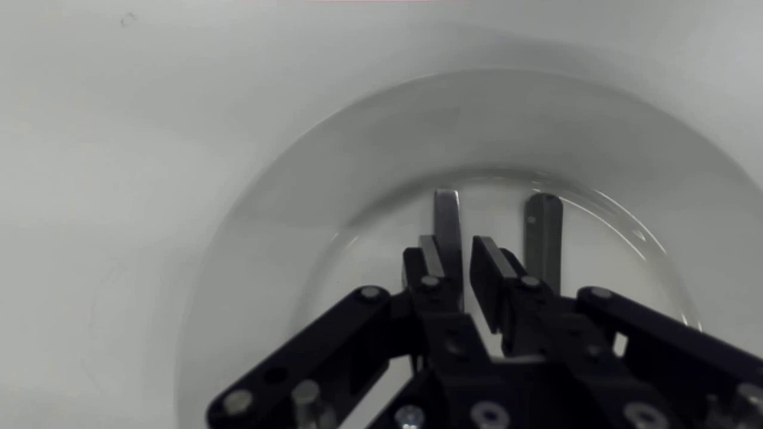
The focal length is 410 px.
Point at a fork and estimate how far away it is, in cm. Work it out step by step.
Pixel: (543, 238)
Edges: (524, 242), (561, 243)
Size in the image = sqrt((561 - 524)^2 + (243 - 242)^2) = 37 px
Actual size: about 1.6 cm
Distance = focal length * actual size / size in the image = 410 * 1.6 / 37 = 17.7 cm
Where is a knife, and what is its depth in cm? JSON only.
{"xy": [451, 238], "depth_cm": 17.4}
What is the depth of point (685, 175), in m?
0.169
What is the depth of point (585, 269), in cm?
17.8
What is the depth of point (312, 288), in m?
0.174
